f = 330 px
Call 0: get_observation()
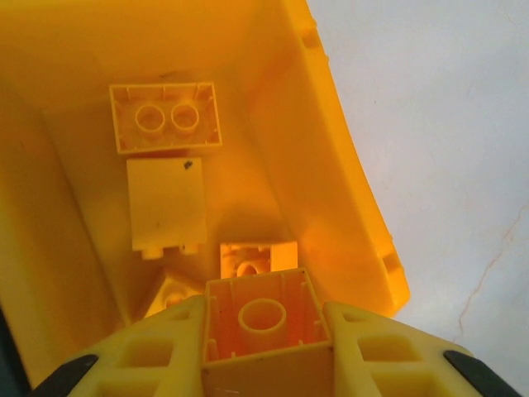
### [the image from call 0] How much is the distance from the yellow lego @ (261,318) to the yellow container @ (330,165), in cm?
6.6 centimetres

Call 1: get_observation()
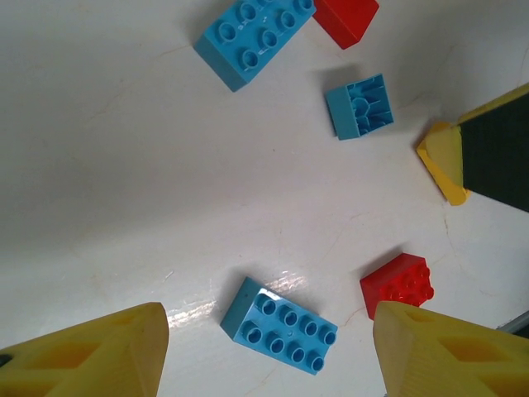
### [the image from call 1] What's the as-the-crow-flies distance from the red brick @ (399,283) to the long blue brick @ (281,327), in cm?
9.4 centimetres

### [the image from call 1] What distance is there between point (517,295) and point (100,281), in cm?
38.7 centimetres

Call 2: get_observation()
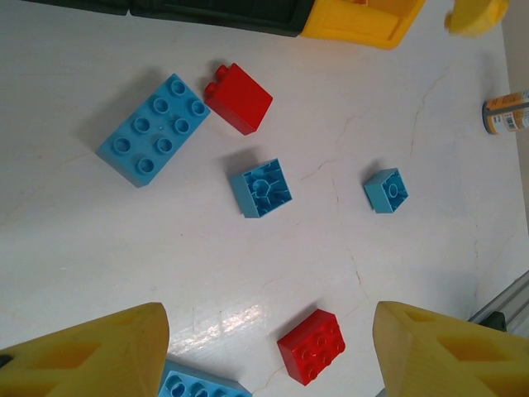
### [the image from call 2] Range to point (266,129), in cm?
25.1 centimetres

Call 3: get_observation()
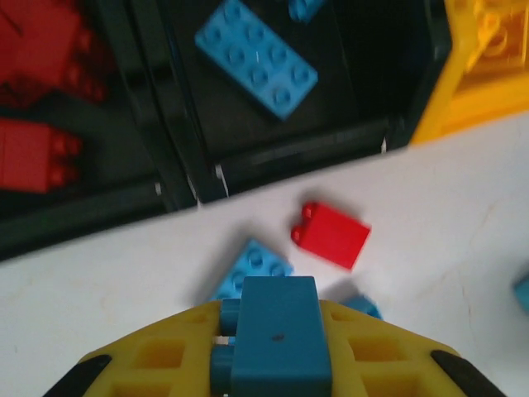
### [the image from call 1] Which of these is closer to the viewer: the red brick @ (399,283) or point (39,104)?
point (39,104)

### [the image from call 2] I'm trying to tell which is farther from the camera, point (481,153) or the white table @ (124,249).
point (481,153)

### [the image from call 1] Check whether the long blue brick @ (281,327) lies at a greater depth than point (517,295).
no

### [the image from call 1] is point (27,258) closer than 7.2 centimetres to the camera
no

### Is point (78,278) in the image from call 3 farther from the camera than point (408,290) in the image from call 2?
no

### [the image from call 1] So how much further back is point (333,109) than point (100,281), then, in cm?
5.2 centimetres

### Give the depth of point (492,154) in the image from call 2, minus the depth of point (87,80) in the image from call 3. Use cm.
32.7 centimetres

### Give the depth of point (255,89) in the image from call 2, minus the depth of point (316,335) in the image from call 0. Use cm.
15.4 centimetres

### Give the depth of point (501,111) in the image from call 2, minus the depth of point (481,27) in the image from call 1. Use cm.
16.6 centimetres

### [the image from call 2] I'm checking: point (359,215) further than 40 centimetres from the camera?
no

